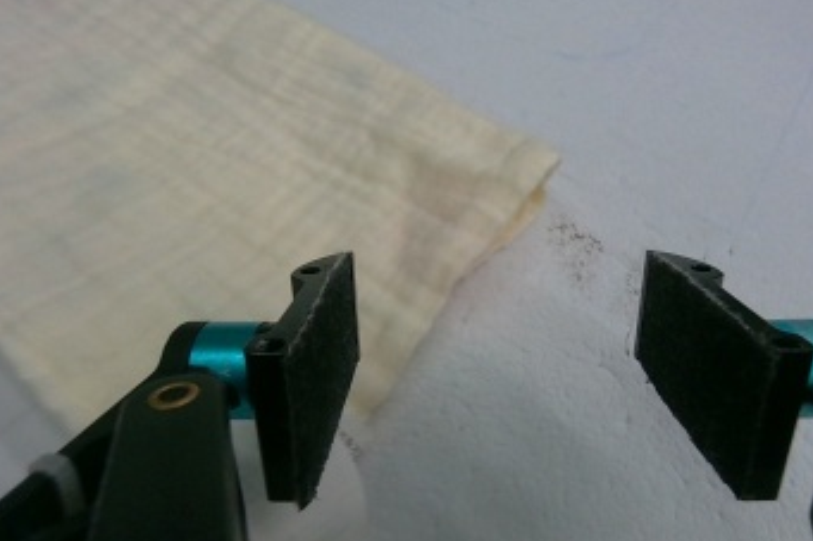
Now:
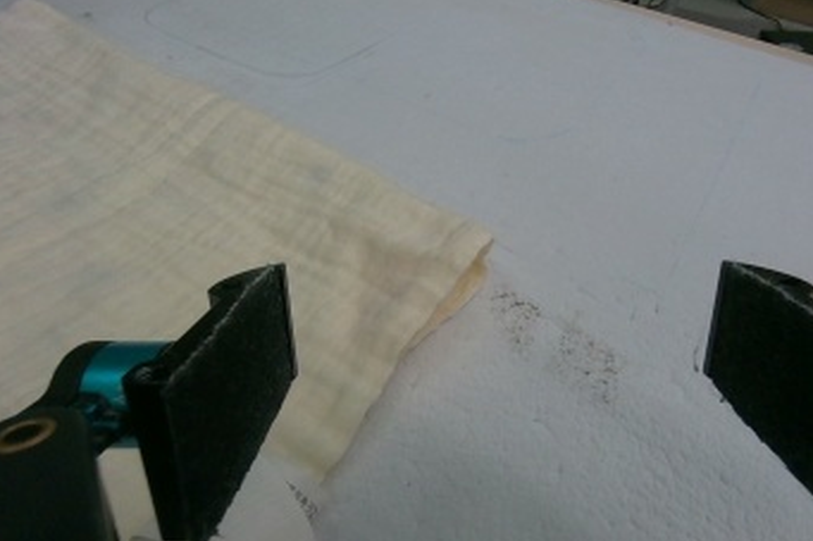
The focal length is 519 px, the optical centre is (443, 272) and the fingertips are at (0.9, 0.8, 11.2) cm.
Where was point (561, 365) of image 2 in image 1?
[627, 306]
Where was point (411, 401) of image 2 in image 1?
[461, 337]
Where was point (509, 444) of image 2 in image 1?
[571, 390]
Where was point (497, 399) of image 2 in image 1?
[557, 340]
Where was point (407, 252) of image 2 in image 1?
[462, 170]
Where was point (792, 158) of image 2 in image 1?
out of view
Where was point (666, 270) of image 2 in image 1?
[741, 208]
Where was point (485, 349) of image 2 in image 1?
[543, 284]
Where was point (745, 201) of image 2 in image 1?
out of view
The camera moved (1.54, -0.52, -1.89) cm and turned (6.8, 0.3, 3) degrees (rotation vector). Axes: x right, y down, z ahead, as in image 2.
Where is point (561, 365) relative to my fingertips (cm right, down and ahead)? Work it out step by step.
Match in image 1: (627, 306)
Lens distortion: small
With the camera's turn undone = (627, 306) rotated by (-6.8, -0.3, -3) degrees = (630, 359)
Shift in x = 630 - 561 = 69 px
Pixels from centre = 630 - 443 = 187 px
Depth = (focal length * move right - pixels from centre * move ahead) / shift = (519 * 1.54 - 187 * (-1.89)) / 69 = (799.26 - (-353.43)) / 69 = 1152.69 / 69 = 16.7 cm
Right of the camera = (x - centre x) * depth / focal length = (561 - 443) * 16.7 / 519 = 3.8 cm
Down from the camera = (y - centre y) * depth / focal length = (365 - 272) * 16.7 / 519 = 3.0 cm
From the fingertips = (right, down, depth) - fingertips = (3.8, 3.0, 16.7) - (0.9, 0.8, 11.2) = (2.9, 2.2, 5.5) cm
If I closed now, would that point be between the fingertips? no
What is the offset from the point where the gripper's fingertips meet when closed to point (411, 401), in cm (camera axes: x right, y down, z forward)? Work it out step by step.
Match in image 1: (461, 337)
Lens distortion: small
With the camera's turn undone = (461, 337) rotated by (-6.8, -0.3, -3) degrees = (464, 400)
Shift in x = 464 - 411 = 53 px
Pixels from centre = 464 - 443 = 21 px
Depth = (focal length * move right - pixels from centre * move ahead) / shift = (519 * 1.54 - 21 * (-1.89)) / 53 = (799.26 - (-39.69)) / 53 = 838.95 / 53 = 15.8 cm
Right of the camera = (x - centre x) * depth / focal length = (411 - 443) * 15.8 / 519 = -1.0 cm
Down from the camera = (y - centre y) * depth / focal length = (401 - 272) * 15.8 / 519 = 3.9 cm
From the fingertips = (right, down, depth) - fingertips = (-1.0, 3.9, 15.8) - (0.9, 0.8, 11.2) = (-1.9, 3.1, 4.6) cm
If I closed now, would that point be between the fingertips? no
